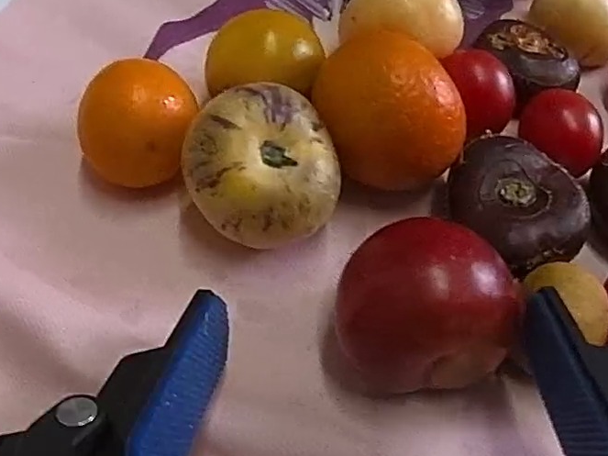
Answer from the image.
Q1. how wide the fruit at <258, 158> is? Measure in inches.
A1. ~1.4 inches

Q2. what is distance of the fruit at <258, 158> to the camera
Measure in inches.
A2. ~5.1 inches

